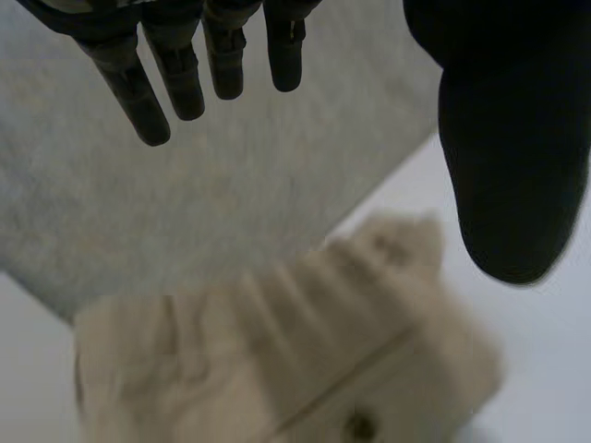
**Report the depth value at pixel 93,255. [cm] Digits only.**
48.4

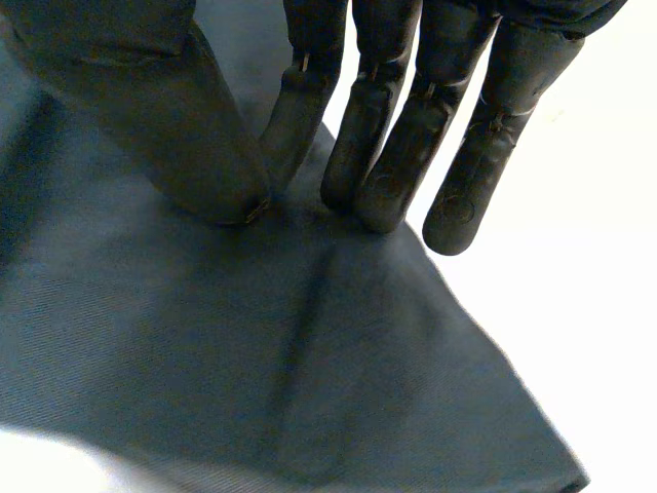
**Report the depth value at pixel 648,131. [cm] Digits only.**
52.1

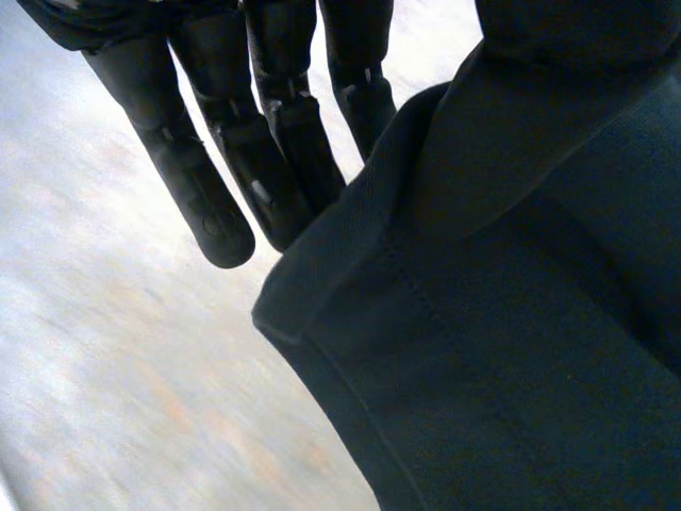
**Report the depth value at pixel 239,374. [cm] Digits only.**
57.2

